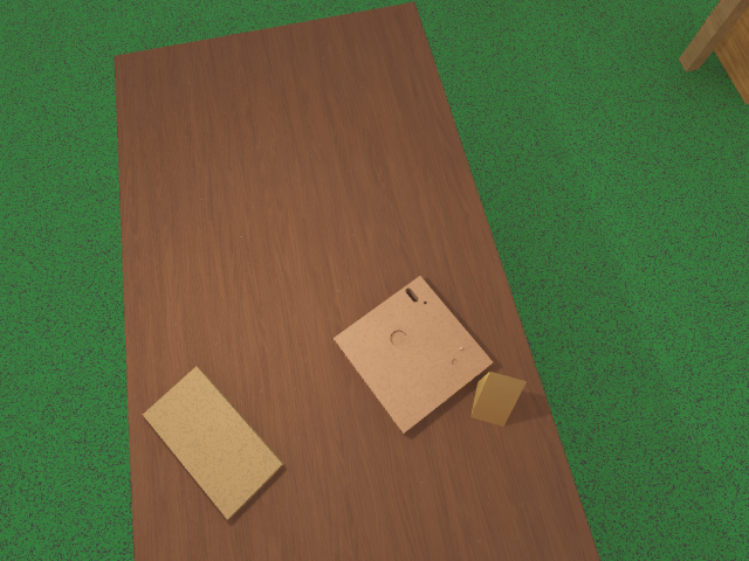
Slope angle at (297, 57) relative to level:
0 deg
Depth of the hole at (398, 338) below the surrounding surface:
0.3 in
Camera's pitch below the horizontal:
70 deg
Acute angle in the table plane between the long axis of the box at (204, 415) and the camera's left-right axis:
45 deg
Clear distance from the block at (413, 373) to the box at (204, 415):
7.7 in
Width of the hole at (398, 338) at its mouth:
1.2 in
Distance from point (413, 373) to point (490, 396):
5.5 in
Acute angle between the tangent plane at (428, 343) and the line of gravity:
90 deg
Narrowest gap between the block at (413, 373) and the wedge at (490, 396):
0.4 in
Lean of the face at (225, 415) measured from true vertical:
90 deg
